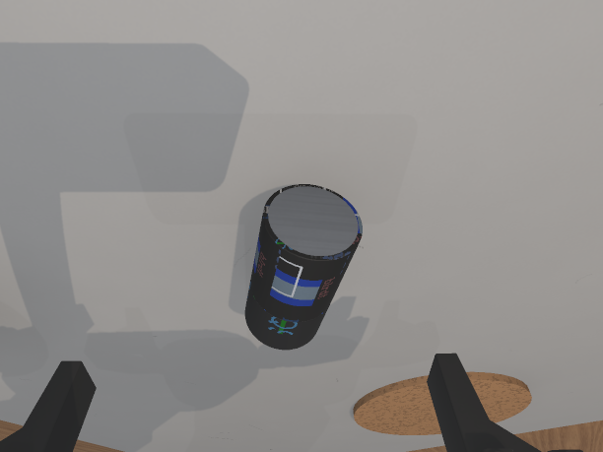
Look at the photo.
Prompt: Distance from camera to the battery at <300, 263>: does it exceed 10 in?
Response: no

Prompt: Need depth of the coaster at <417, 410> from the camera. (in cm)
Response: 26.1

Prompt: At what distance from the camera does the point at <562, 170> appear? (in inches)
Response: 4.8

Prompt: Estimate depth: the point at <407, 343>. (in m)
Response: 0.199

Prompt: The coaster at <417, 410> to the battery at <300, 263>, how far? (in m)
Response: 0.199

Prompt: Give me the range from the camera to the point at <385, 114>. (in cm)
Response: 10.4

